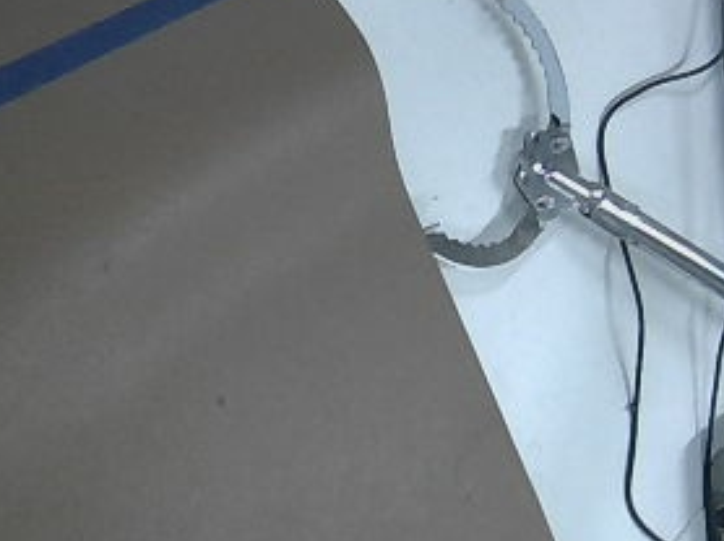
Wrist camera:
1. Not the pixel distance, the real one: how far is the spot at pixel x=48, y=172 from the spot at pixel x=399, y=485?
6.9 inches
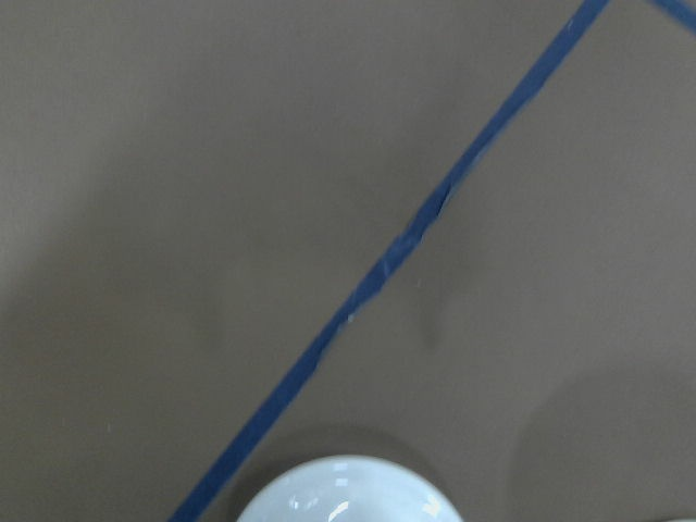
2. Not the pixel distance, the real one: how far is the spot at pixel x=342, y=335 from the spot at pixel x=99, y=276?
4.4 inches
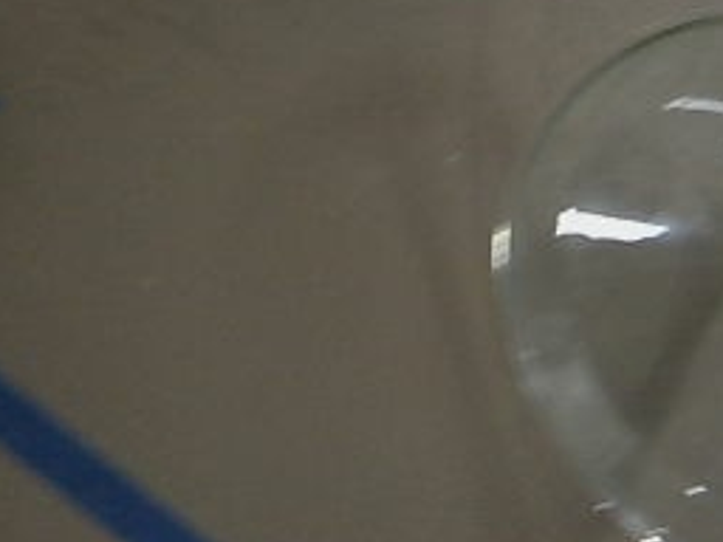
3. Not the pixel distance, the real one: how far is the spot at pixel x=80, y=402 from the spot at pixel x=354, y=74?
3.2 inches
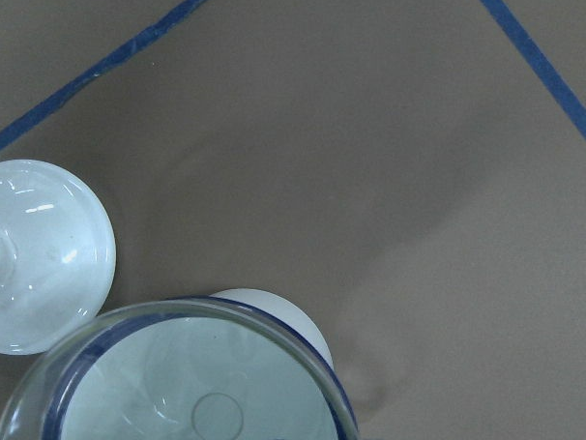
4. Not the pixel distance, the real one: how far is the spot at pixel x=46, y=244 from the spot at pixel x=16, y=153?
2.5 inches
